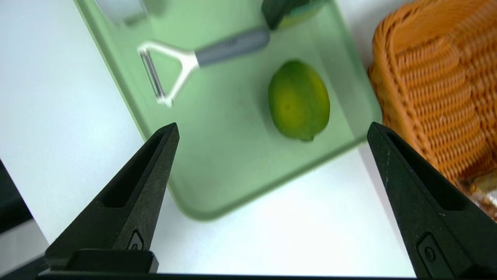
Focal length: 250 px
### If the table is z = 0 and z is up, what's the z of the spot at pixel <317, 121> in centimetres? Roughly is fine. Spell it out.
six centimetres

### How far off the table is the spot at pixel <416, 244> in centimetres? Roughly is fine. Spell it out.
twenty-two centimetres

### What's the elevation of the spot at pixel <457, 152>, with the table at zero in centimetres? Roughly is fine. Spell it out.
two centimetres

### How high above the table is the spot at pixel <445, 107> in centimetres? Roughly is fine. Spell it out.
two centimetres

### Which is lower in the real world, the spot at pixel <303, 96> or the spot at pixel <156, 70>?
the spot at pixel <156, 70>

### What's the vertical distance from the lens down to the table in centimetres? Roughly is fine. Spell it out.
thirty centimetres

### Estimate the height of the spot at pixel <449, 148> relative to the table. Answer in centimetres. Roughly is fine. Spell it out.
two centimetres

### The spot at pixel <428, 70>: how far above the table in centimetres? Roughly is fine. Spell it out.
two centimetres

